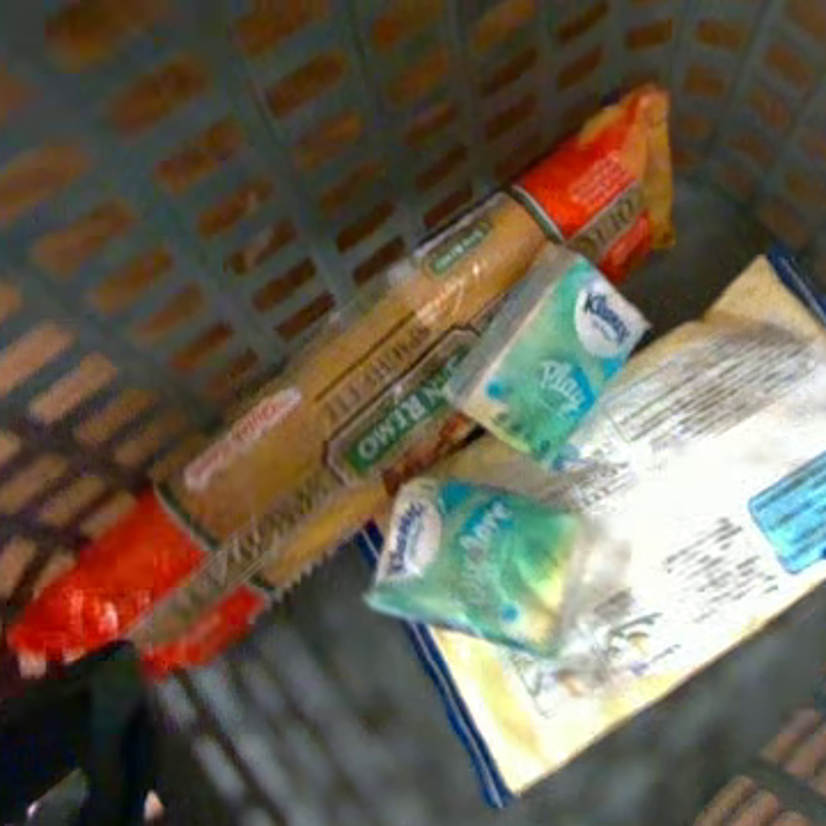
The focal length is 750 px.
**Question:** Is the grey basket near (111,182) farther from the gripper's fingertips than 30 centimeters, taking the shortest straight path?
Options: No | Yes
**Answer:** No

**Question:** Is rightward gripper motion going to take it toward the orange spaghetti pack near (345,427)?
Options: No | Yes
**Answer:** No

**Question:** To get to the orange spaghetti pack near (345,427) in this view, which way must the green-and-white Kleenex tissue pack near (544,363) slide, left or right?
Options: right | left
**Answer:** left

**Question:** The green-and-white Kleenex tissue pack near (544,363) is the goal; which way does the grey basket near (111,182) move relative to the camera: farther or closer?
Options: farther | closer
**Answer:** farther

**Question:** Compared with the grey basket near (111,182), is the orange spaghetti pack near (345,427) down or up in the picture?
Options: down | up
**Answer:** down

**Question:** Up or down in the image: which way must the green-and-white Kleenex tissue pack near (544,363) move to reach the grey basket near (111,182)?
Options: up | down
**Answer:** up

